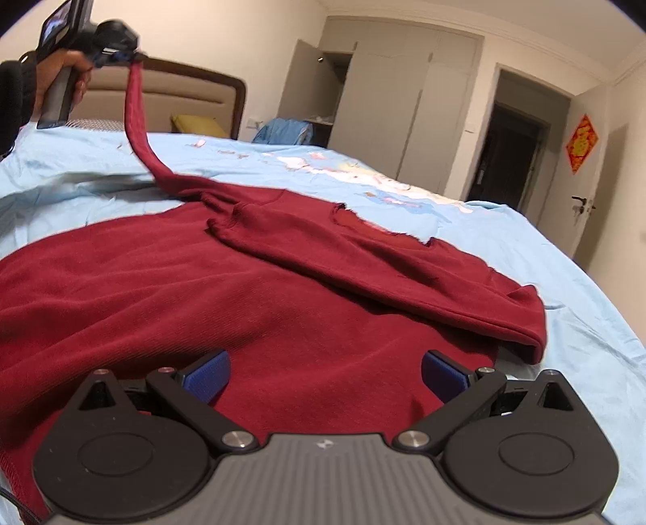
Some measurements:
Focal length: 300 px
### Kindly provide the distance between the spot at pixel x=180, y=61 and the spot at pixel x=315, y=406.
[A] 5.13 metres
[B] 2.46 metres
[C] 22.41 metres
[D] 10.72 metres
B

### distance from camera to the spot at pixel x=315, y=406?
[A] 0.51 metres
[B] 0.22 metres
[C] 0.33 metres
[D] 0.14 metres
D

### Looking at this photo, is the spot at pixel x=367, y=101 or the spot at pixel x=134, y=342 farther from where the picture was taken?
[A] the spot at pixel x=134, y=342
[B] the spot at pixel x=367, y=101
B

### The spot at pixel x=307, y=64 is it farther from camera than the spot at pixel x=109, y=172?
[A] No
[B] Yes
B

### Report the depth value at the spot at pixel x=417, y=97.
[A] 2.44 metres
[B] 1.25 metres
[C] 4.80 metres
A

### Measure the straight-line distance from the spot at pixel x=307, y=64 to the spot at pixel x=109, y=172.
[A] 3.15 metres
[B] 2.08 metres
A

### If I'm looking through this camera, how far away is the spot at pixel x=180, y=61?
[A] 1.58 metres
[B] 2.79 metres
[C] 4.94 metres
A

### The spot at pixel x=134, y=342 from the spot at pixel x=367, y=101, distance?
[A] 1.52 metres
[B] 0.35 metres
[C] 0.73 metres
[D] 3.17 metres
D

